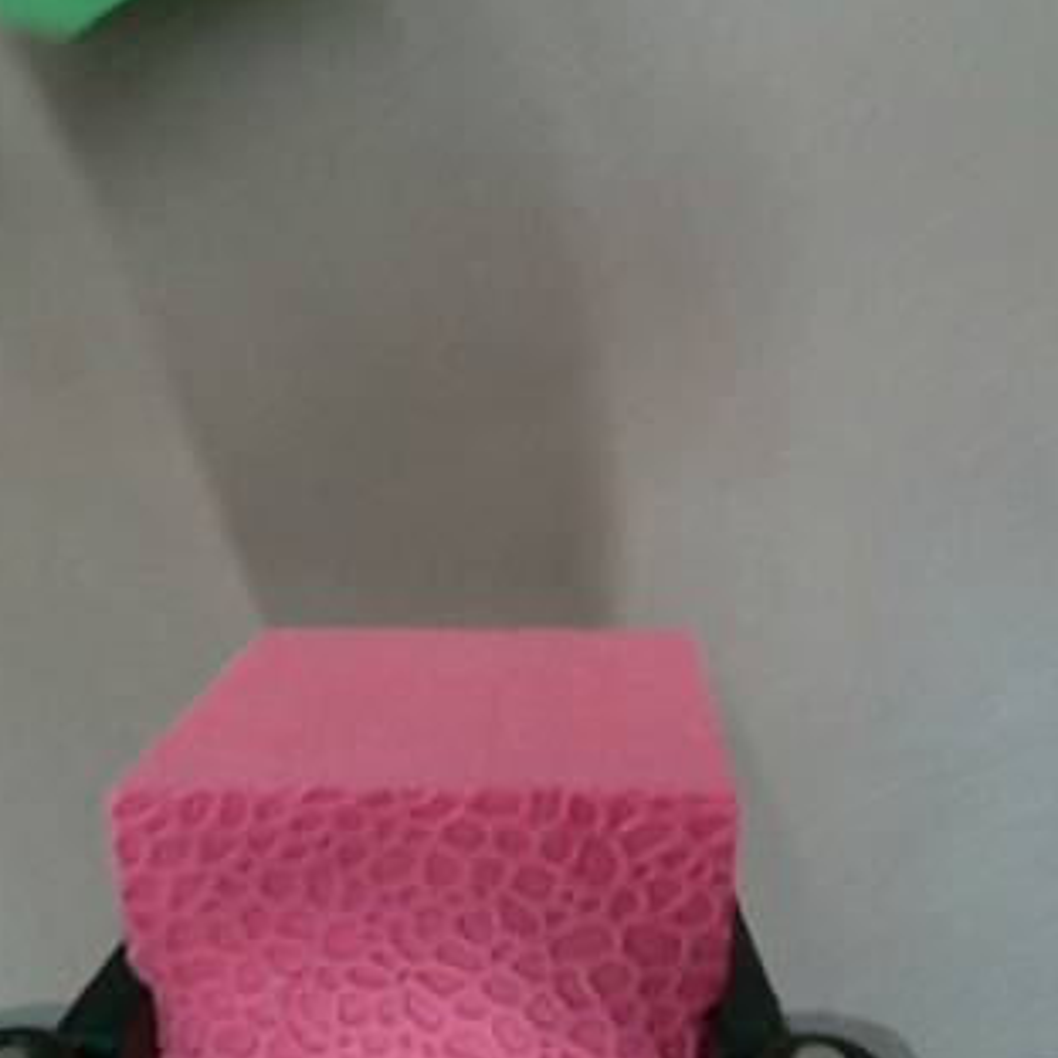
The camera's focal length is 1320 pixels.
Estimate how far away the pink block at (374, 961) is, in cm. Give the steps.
Real size ≈ 5.9 cm
Opposite edges: (133, 961), (723, 961)
Size in pixels = 723 - 133 = 590 px
Distance from the camera = focal length × real size / size in pixels = 1320 × 5.9 / 590 = 13.2 cm
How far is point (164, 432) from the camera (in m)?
0.241
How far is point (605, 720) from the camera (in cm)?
14.9
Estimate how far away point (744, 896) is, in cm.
24.5
